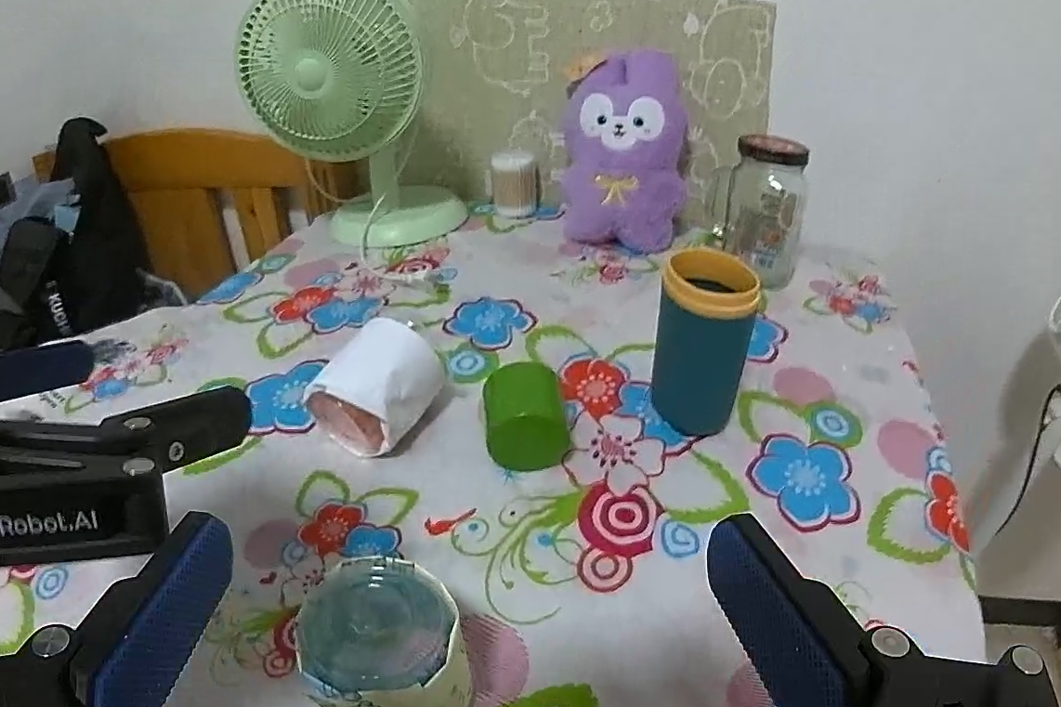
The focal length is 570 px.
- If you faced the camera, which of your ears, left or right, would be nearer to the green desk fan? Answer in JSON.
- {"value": "right"}
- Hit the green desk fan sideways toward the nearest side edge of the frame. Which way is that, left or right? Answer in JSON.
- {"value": "left"}
